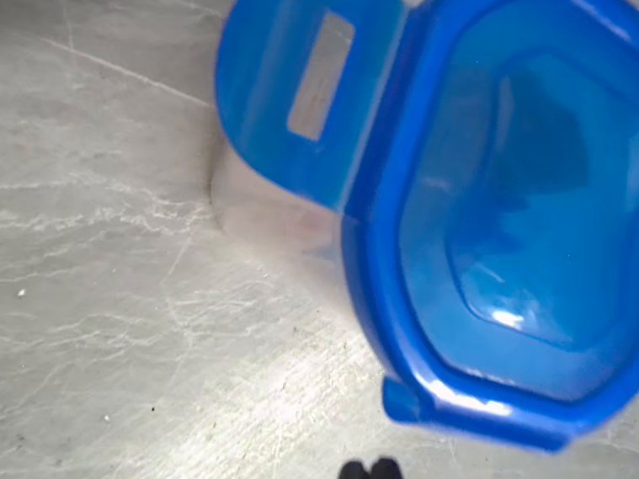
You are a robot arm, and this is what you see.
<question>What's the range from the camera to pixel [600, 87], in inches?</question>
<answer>Looks like 4.0in.</answer>
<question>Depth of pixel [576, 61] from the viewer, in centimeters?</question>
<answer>The camera is 9.9cm from pixel [576, 61].</answer>
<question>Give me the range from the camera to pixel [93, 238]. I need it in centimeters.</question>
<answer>21.0cm.</answer>
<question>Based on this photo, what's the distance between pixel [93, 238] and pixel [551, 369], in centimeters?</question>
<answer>They're about 16.2cm apart.</answer>
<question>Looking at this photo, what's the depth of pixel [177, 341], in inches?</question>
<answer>It's roughly 8.9in from the lens.</answer>
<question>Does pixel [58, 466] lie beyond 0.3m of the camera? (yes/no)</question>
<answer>No.</answer>
